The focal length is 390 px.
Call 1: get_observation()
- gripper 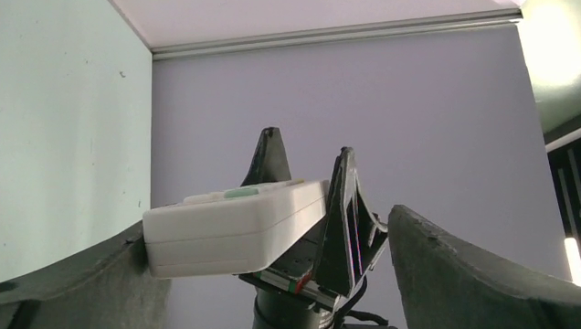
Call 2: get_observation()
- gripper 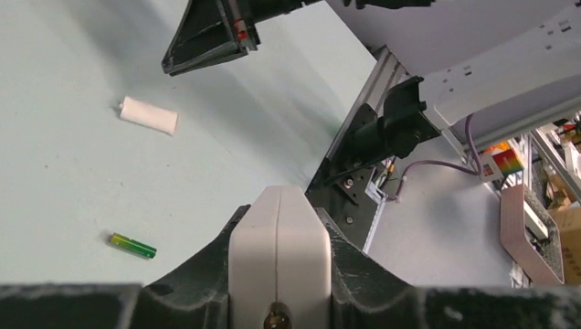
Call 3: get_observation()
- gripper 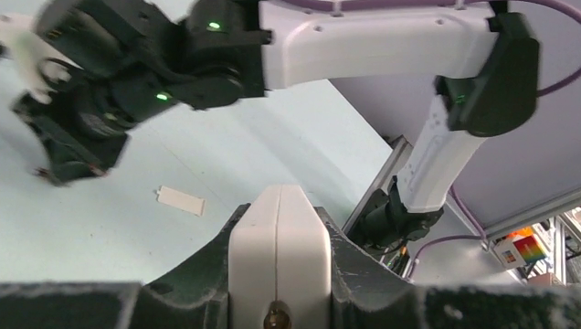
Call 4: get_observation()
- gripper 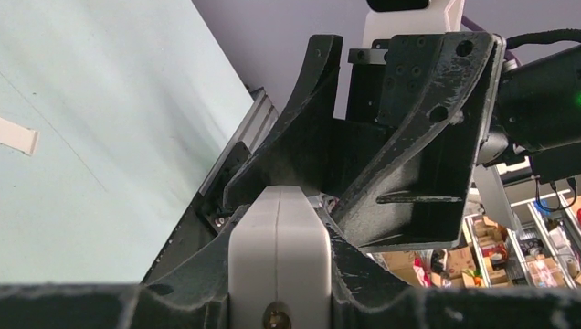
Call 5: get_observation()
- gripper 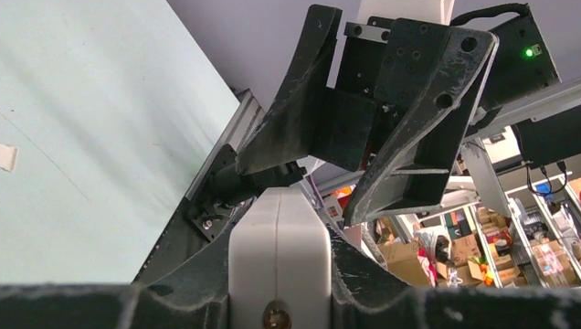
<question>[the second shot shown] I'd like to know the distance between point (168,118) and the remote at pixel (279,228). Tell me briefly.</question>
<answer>Just about 0.406 meters.</answer>
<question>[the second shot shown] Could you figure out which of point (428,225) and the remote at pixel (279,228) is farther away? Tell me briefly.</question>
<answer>That's point (428,225).</answer>
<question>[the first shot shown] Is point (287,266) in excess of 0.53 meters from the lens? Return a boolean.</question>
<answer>False</answer>
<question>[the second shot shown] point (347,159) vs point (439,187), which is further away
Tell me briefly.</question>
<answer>Point (439,187) is the more distant one.</answer>
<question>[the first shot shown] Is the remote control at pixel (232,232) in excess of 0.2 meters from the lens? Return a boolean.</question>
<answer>False</answer>
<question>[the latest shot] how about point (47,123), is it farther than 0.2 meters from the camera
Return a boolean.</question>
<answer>True</answer>
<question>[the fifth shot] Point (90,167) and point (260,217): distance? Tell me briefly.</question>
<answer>Looks like 0.435 meters.</answer>
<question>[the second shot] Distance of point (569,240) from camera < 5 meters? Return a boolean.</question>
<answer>True</answer>
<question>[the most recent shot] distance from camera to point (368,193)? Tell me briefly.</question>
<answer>Depth: 0.183 meters.</answer>
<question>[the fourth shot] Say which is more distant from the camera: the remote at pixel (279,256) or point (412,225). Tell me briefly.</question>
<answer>Point (412,225) is deeper.</answer>
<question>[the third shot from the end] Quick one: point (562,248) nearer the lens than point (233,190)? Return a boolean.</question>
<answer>False</answer>
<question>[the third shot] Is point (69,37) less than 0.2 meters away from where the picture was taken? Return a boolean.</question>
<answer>False</answer>
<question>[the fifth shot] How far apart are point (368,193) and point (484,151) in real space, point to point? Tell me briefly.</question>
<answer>0.982 meters or so.</answer>
